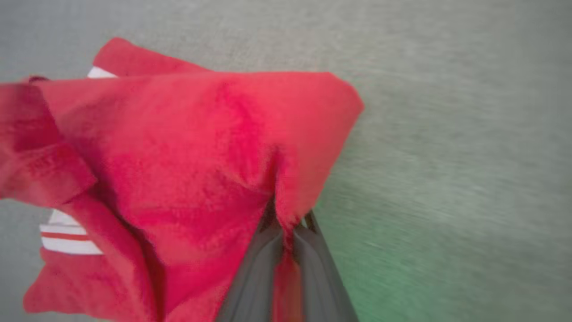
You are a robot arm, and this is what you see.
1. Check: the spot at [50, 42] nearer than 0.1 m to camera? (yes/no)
No
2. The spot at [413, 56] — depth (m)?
Approximately 0.152 m
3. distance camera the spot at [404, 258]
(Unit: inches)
Approximately 4.8 in
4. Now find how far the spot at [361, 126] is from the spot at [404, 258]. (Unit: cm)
Approximately 8.2 cm
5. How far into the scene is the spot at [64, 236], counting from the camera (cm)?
Approximately 13.8 cm
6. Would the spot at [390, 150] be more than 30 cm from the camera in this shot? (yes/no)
No
